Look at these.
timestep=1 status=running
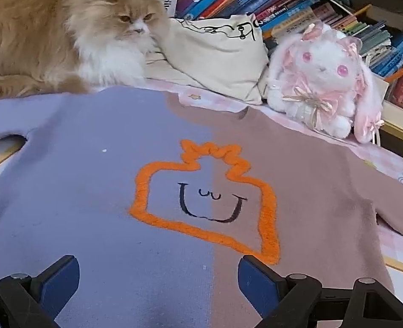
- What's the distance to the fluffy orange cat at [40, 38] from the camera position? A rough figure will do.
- That's 41 centimeters.
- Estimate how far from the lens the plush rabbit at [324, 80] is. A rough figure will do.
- Looks like 47 centimeters.
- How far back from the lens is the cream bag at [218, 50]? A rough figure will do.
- Roughly 57 centimeters from the viewpoint.
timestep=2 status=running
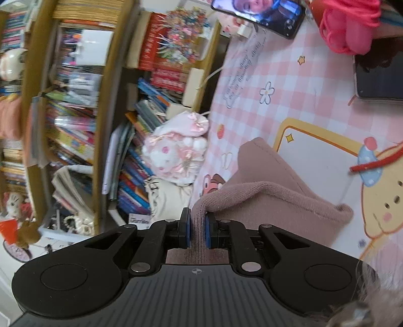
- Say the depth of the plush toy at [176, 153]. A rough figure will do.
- It's 51 centimeters away.
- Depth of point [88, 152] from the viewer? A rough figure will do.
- 59 centimeters from the camera.
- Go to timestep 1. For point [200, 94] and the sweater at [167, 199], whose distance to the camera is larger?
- Point [200, 94].
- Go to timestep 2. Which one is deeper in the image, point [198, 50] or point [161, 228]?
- Point [198, 50] is further.
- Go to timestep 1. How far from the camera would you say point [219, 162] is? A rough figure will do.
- The camera is 36 centimeters from point [219, 162].
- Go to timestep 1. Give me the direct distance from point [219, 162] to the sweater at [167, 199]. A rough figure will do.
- It's about 9 centimeters.
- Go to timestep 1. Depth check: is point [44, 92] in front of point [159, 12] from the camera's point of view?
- yes
